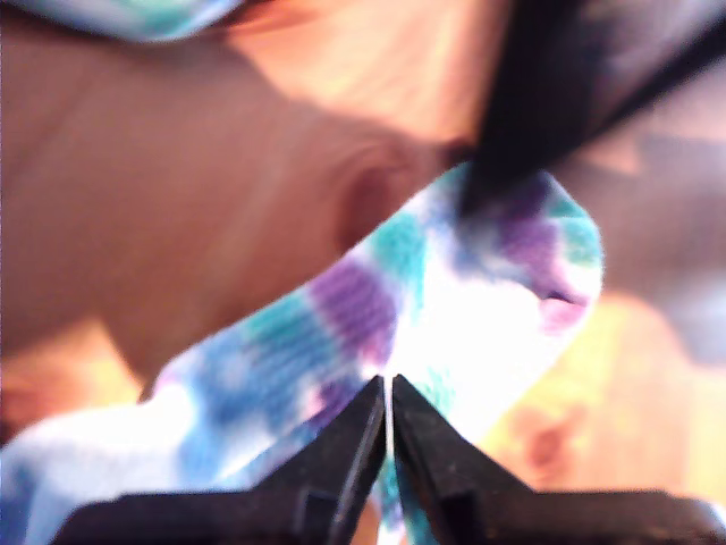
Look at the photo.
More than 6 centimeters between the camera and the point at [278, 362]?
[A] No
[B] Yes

B

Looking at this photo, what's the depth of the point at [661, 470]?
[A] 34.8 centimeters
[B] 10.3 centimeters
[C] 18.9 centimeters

C

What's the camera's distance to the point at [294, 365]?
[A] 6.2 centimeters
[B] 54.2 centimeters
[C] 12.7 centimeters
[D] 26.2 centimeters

C

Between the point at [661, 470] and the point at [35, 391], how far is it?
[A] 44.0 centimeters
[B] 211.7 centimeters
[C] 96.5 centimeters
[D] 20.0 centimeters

D

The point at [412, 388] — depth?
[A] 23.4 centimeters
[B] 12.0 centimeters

B

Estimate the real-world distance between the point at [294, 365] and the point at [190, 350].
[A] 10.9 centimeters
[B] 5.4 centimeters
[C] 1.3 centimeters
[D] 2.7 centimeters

D

